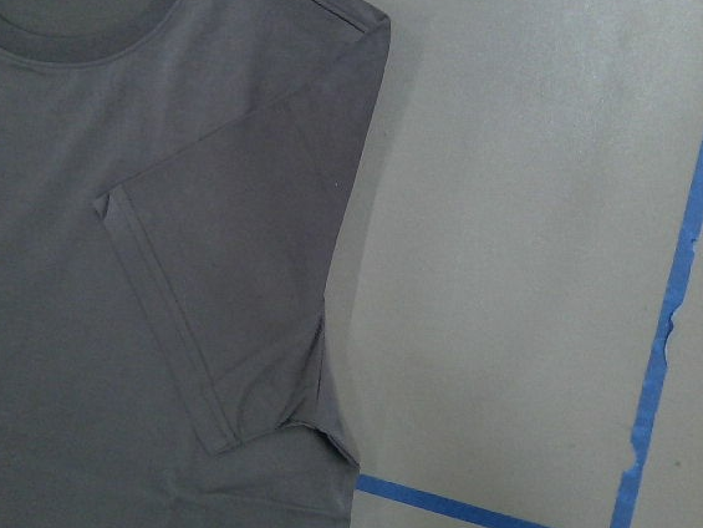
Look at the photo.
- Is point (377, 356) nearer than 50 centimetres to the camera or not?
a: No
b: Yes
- b
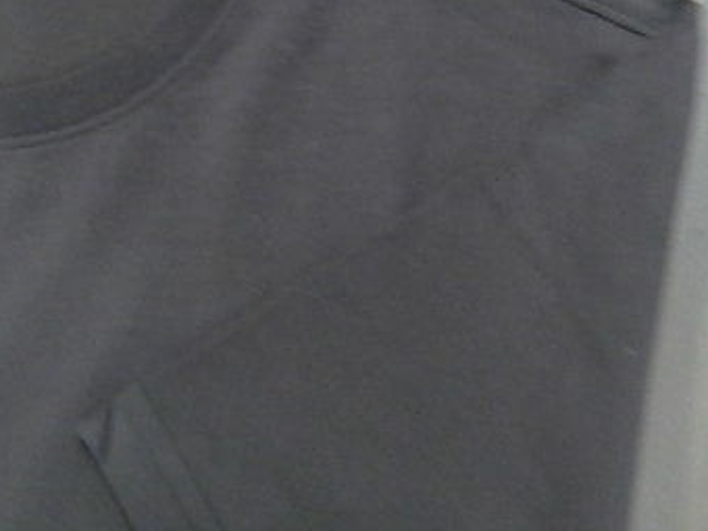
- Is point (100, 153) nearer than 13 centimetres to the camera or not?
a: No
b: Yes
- a
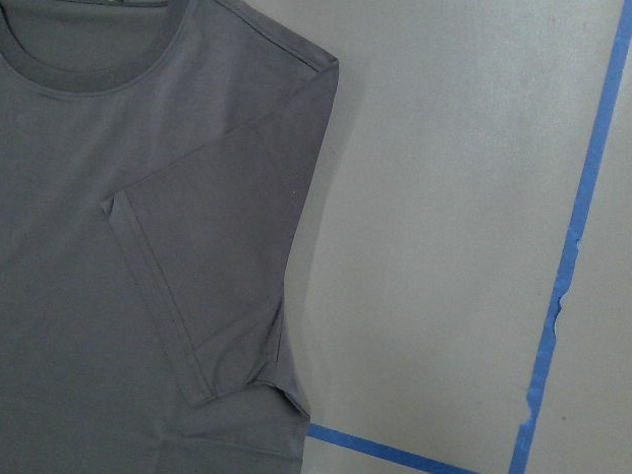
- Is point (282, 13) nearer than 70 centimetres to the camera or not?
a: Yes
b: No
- a
